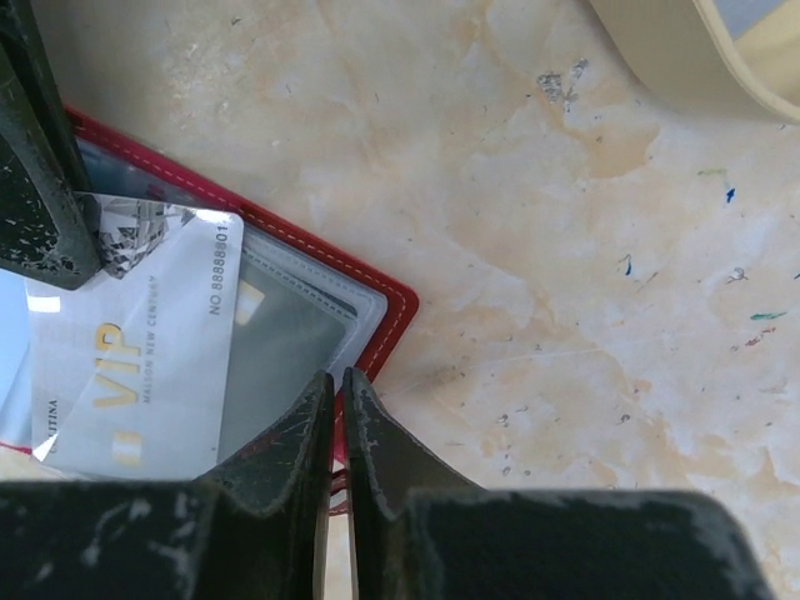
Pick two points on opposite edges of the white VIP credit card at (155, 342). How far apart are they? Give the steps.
Physical span ≈ 5.2 cm
Endpoints: (31, 327), (228, 351)
Span in the image = sqrt((228 - 31)^2 + (351 - 327)^2) = 198 px
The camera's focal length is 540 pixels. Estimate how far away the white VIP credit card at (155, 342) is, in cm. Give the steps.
Distance from the camera = focal length * physical span / span in the image = 540 * 5.2 / 198 = 14.2 cm
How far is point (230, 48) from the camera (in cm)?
13.3
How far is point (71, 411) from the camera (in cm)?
15.0
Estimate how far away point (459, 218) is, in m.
0.152
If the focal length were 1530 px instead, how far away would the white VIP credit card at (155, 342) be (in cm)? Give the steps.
Distance from the camera = focal length * physical span / span in the image = 1530 * 5.2 / 198 = 40.2 cm
